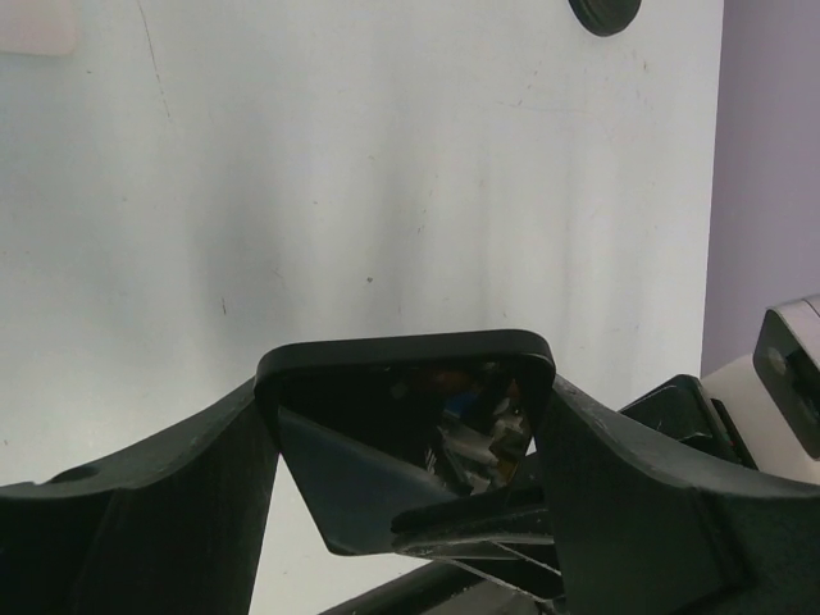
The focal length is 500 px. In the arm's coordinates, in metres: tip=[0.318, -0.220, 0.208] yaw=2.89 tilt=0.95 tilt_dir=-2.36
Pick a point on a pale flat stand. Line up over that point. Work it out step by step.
Pale flat stand: at (36, 24)
Spot straight below the gripper: (408, 371)
Offset right in the picture ≈ -0.084 m
Offset up in the picture ≈ 0.148 m
Picture right, in the arm's axes = (cos(yaw), sin(yaw)) = (cos(2.89), sin(2.89)) = (-0.969, 0.249)
Picture up, in the arm's axes = (-sin(yaw), cos(yaw)) = (-0.249, -0.969)
Move = offset right · picture right + offset up · picture up = -0.084 · (-0.969, 0.249) + 0.148 · (-0.249, -0.969) = (0.045, -0.164) m
Target = tip + move = (0.318, -0.220) + (0.045, -0.164) = (0.363, -0.384) m
Length of the move = √(0.045² + (-0.164)²) = 0.170 m
Lined up already (within 0.02 m)? 0.170 ≥ 0.02, so no
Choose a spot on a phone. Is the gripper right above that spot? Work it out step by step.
Phone: at (385, 423)
Spot straight below the gripper: (408, 371)
Offset right in the picture ≈ -0.006 m
Offset up in the picture ≈ -0.016 m
Picture right, in the arm's axes = (cos(yaw), sin(yaw)) = (cos(2.89), sin(2.89)) = (-0.969, 0.249)
Picture up, in the arm's axes = (-sin(yaw), cos(yaw)) = (-0.249, -0.969)
Move = offset right · picture right + offset up · picture up = -0.006 · (-0.969, 0.249) + (-0.016) · (-0.249, -0.969) = (0.010, 0.014) m
Target = tip + move = (0.318, -0.220) + (0.010, 0.014) = (0.328, -0.206) m
Length of the move = √(0.010² + 0.014²) = 0.017 m
Lined up (within 0.02 m)? 0.017 < 0.02, so yes
